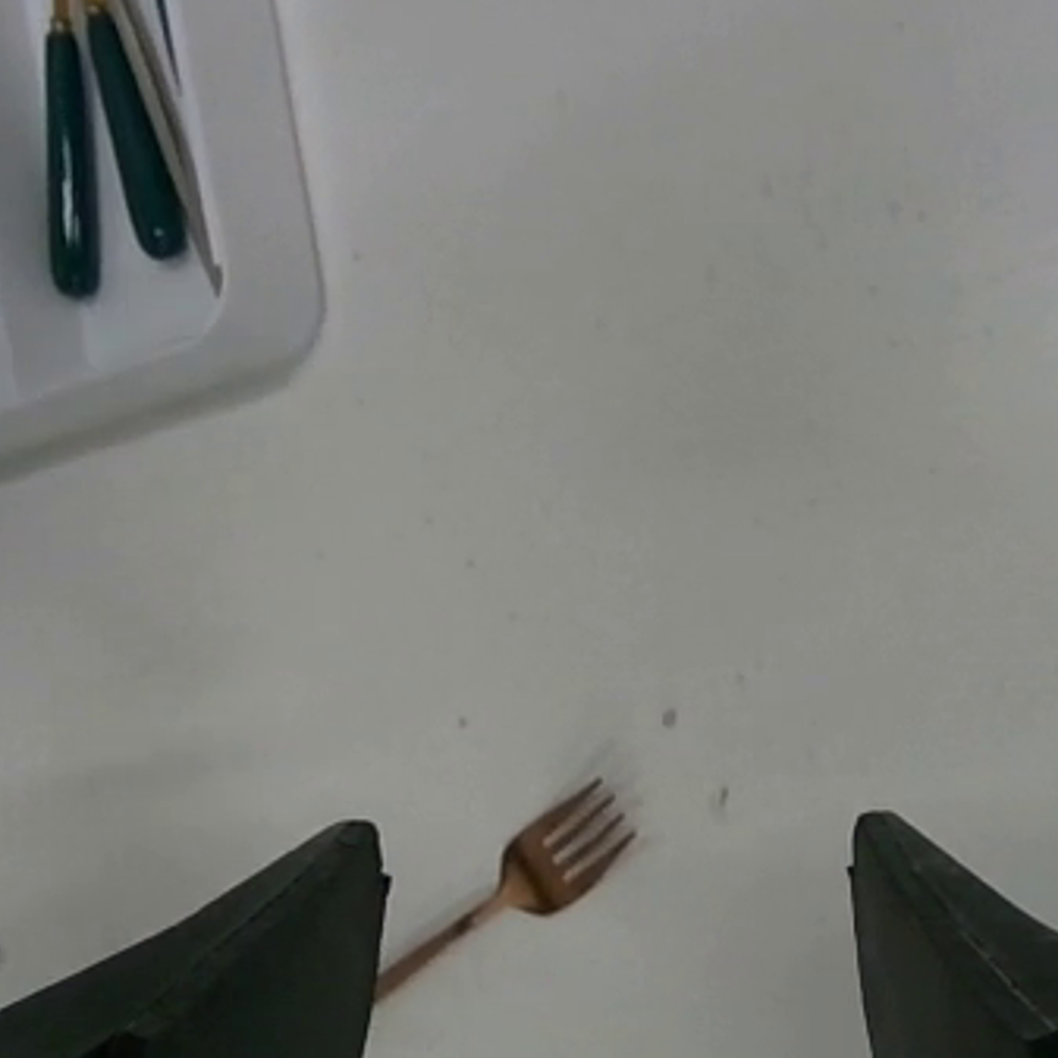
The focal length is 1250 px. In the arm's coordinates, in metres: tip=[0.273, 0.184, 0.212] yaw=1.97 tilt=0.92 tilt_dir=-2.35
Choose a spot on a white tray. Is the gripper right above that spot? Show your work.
White tray: pixel (58, 368)
Spot straight below the gripper: (971, 723)
Error right in the picture ≈ -0.302 m
Error up in the picture ≈ 0.117 m
Picture right, in the arm's axes = (cos(yaw), sin(yaw)) = (cos(1.97), sin(1.97)) = (-0.389, 0.921)
Picture up, in the arm's axes = (-sin(yaw), cos(yaw)) = (-0.921, -0.389)
Move = error right × picture right + error up × picture up = -0.302 × (-0.389, 0.921) + 0.117 × (-0.921, -0.389) = (0.010, -0.324) m
Target = tip + move = (0.273, 0.184) + (0.010, -0.324) = (0.283, -0.140) m
Length of the move = √(0.010² + (-0.324)²) = 0.324 m
Lined up (within 0.02 m)? 0.324 ≥ 0.02, so no
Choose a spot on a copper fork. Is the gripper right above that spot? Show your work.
Copper fork: pixel (566, 849)
Spot straight below the gripper: (971, 723)
Error right in the picture ≈ -0.120 m
Error up in the picture ≈ -0.040 m
Picture right, in the arm's axes = (cos(yaw), sin(yaw)) = (cos(1.97), sin(1.97)) = (-0.389, 0.921)
Picture up, in the arm's axes = (-sin(yaw), cos(yaw)) = (-0.921, -0.389)
Move = error right × picture right + error up × picture up = -0.120 × (-0.389, 0.921) + (-0.040) × (-0.921, -0.389) = (0.084, -0.095) m
Target = tip + move = (0.273, 0.184) + (0.084, -0.095) = (0.357, 0.089) m
Length of the move = √(0.084² + (-0.095)²) = 0.127 m
Lined up (within 0.02 m)? 0.127 ≥ 0.02, so no
